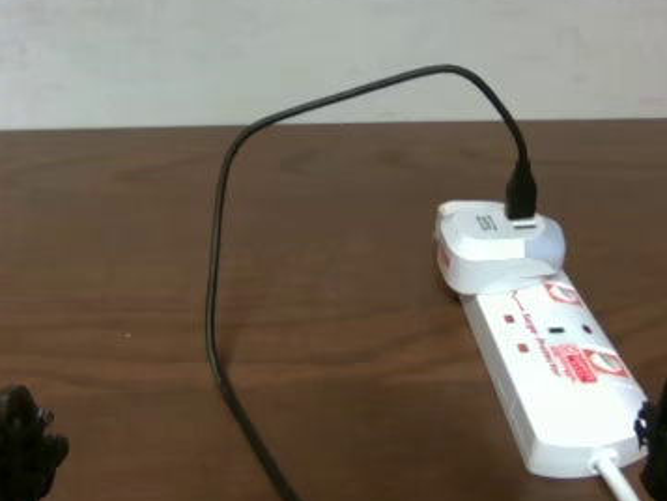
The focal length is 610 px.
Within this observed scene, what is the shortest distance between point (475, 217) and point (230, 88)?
1.053ft

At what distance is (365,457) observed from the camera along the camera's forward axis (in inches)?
11.13

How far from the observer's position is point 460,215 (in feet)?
1.18

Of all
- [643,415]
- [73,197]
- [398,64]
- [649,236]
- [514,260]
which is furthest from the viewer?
[398,64]

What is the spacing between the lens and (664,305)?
0.37 metres

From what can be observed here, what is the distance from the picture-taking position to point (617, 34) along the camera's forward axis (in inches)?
22.51

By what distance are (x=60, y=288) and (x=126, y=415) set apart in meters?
0.12

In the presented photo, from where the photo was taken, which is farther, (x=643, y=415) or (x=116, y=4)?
(x=116, y=4)

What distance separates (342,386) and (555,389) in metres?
0.10

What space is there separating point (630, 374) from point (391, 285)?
14.4 centimetres

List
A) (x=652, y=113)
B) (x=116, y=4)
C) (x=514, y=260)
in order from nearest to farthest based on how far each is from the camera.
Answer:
1. (x=514, y=260)
2. (x=116, y=4)
3. (x=652, y=113)

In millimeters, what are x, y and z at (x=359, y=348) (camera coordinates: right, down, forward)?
(15, 54, 340)

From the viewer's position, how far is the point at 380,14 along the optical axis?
0.55 meters

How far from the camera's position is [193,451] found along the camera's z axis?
0.936 ft

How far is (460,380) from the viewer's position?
32.0 cm

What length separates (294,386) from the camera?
0.32m

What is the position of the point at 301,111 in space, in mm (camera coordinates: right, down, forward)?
(-31, -136, 586)

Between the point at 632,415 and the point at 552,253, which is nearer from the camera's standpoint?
the point at 632,415

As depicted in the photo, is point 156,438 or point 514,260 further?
point 514,260

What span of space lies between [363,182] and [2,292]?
0.897 ft

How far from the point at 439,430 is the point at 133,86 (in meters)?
0.44

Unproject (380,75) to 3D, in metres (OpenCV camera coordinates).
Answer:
(0.046, -0.171, 0.582)

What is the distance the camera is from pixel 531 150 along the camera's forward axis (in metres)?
0.54
